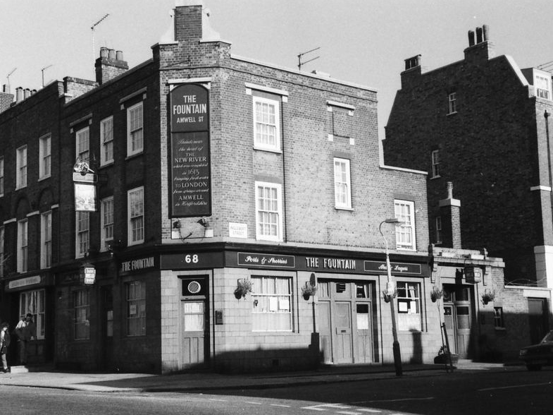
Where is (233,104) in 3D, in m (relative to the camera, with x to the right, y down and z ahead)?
(-1.50, -3.60, 28.51)

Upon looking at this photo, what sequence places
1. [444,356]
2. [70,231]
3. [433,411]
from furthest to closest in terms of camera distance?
[70,231] → [444,356] → [433,411]

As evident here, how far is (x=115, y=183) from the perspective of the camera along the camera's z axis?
3071cm

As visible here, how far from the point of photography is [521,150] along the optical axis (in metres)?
39.7

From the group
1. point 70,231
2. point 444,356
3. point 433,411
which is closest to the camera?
point 433,411

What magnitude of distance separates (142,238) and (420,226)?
38.8 ft

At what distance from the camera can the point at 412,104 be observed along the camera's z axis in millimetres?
45569

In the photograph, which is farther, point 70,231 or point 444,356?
point 70,231

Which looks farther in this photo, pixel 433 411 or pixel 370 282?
pixel 370 282

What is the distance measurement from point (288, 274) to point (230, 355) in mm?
3820

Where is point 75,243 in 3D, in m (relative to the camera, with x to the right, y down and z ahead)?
(-8.09, 1.46, 32.88)

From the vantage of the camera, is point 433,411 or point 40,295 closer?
point 433,411

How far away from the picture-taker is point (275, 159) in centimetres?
2944

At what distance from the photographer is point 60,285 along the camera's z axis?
33.4 meters

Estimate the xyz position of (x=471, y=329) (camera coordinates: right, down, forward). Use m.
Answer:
(8.40, 5.23, 35.11)

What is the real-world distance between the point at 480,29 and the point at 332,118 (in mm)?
15176

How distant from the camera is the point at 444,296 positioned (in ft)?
114

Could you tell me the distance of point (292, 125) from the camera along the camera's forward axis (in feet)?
98.8

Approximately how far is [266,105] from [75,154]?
29.1 ft

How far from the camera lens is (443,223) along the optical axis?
3687 cm

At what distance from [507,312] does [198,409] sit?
24837 mm

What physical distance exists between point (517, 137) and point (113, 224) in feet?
67.5

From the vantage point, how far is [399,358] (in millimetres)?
25537
